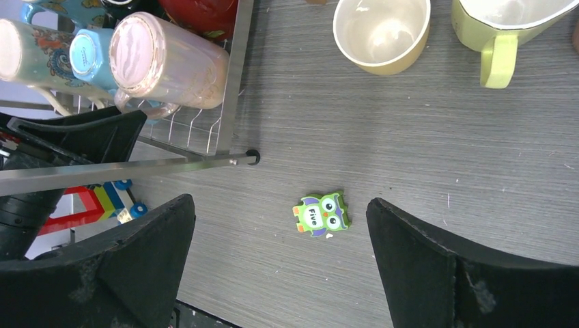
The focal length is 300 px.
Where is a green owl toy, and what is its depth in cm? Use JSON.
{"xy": [322, 213], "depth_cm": 38.5}
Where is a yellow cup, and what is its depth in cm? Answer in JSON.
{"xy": [381, 31], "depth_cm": 34.3}
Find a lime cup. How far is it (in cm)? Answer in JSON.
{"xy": [502, 27], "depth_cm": 21.0}
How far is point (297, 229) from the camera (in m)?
0.42
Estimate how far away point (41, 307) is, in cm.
5.7
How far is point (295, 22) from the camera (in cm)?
39.3
